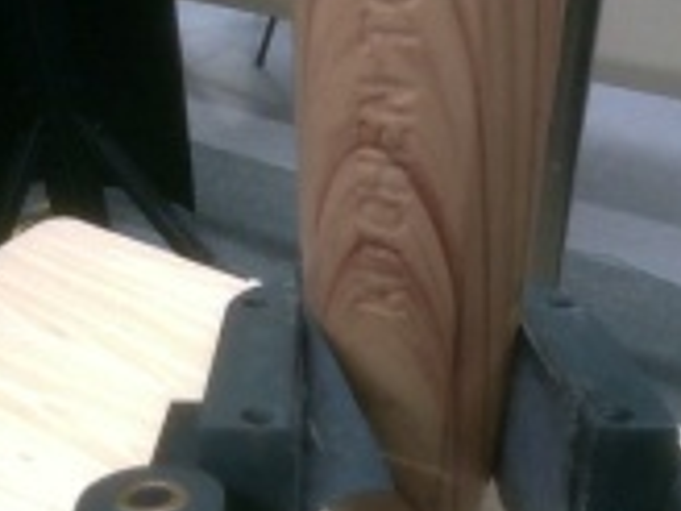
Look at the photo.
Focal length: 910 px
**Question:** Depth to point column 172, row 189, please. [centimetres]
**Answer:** 189.8 cm.

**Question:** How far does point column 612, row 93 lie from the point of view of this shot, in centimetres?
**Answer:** 251.5 cm.

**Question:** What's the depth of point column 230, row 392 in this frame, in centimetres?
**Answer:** 8.0 cm.

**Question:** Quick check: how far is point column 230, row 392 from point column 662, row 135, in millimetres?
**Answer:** 2420 mm.

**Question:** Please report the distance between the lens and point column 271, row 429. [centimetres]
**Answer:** 7.4 cm.

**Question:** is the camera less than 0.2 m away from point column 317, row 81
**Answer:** Yes.

